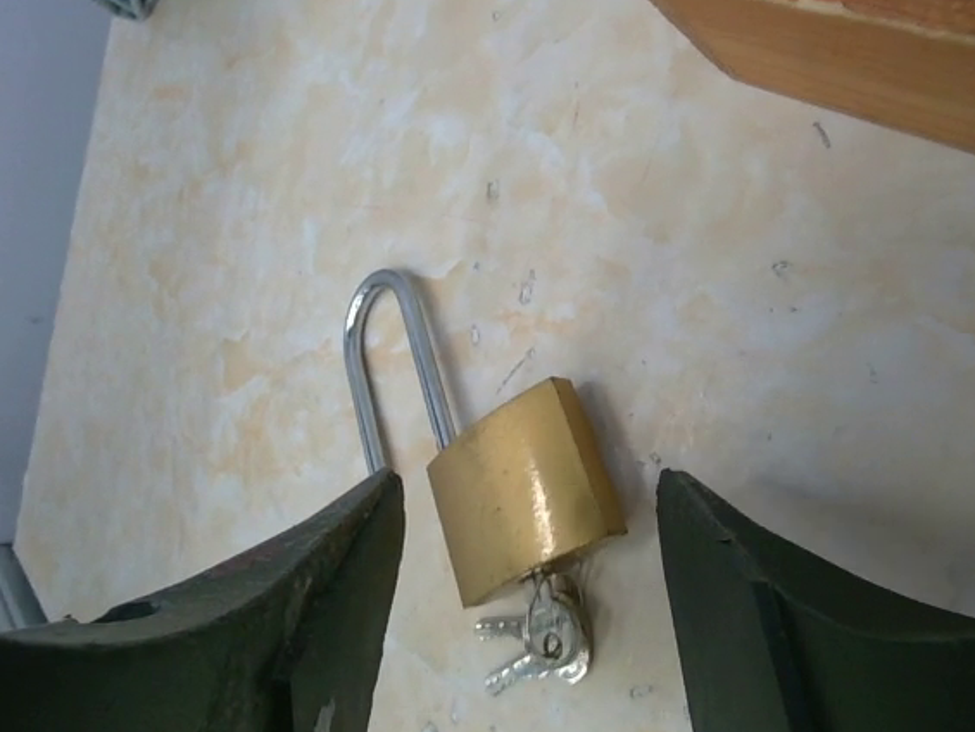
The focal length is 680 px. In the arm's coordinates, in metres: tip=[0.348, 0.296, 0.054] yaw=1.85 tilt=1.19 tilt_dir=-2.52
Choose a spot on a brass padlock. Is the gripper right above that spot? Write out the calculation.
Brass padlock: at (523, 491)
Going straight down, the gripper lands at: (594, 490)
Gap right in the image ≈ -0.021 m
Gap up in the image ≈ 0.001 m
Image right, in the arm's axes = (cos(yaw), sin(yaw)) = (cos(1.85), sin(1.85)) = (-0.276, 0.961)
Image up, in the arm's axes = (-sin(yaw), cos(yaw)) = (-0.961, -0.276)
Move = gap right × image right + gap up × image up = -0.021 × (-0.276, 0.961) + 0.001 × (-0.961, -0.276) = (0.005, -0.020) m
Goal = tip + move = (0.348, 0.296) + (0.005, -0.020) = (0.353, 0.276) m
Distance to move = √(0.005² + (-0.020)²) = 0.021 m
Lined up (within 0.02 m)? 0.021 ≥ 0.02, so no
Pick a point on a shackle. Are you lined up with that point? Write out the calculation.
Shackle: at (385, 280)
Going straight down, the gripper lands at: (594, 490)
Gap right in the image ≈ -0.091 m
Gap up in the image ≈ 0.077 m
Image right, in the arm's axes = (cos(yaw), sin(yaw)) = (cos(1.85), sin(1.85)) = (-0.276, 0.961)
Image up, in the arm's axes = (-sin(yaw), cos(yaw)) = (-0.961, -0.276)
Move = gap right × image right + gap up × image up = -0.091 × (-0.276, 0.961) + 0.077 × (-0.961, -0.276) = (-0.049, -0.109) m
Goal = tip + move = (0.348, 0.296) + (-0.049, -0.109) = (0.299, 0.187) m
Distance to move = √((-0.049)² + (-0.109)²) = 0.120 m
Lined up (within 0.02 m)? 0.120 ≥ 0.02, so no
